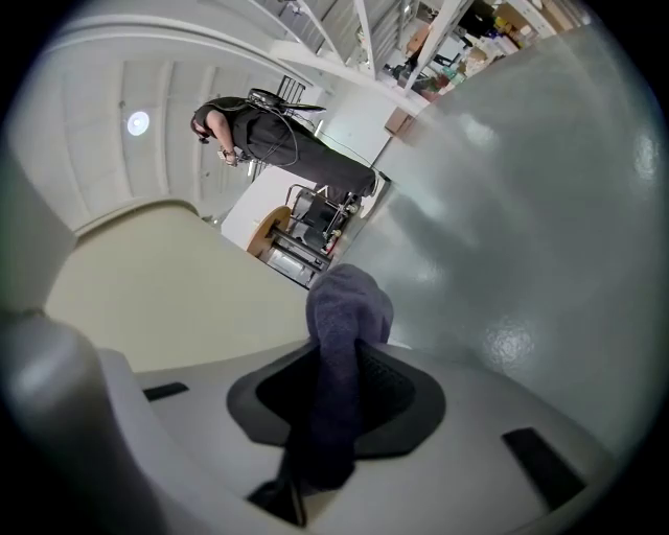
Quick one: depth of the dark cloth at (350,304)?

11cm.

Hey, which is nearer the camera, the point at (345,137) or the point at (371,349)?

Going with the point at (371,349).

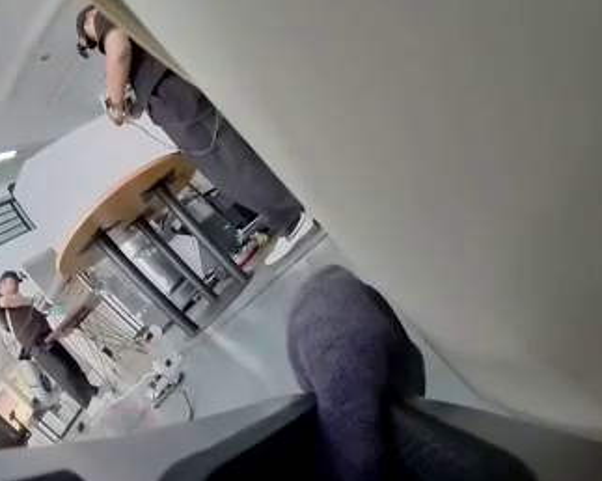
Quick one: depth of the point at (120,151)?

361cm.

Hey, which is nearer the camera, the point at (112,151) or the point at (170,384)?

Going with the point at (170,384).

